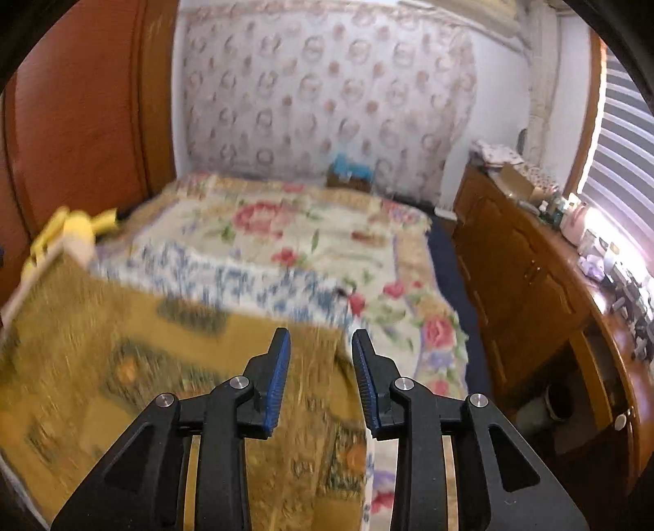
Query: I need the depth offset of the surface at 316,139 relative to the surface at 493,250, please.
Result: 0.46 m
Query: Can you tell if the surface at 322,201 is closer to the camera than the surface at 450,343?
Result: No
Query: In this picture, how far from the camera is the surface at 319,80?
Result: 1.41 m
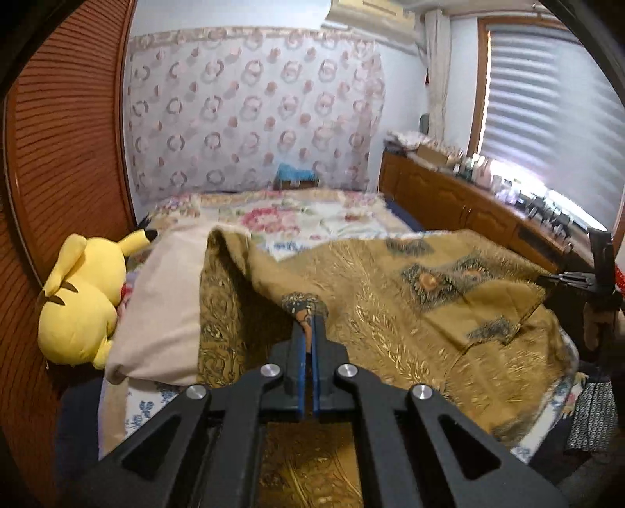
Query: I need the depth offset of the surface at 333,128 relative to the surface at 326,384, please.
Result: 1.82 m
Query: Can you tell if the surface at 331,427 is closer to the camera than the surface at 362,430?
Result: No
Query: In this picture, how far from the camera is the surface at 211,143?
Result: 1.68 m
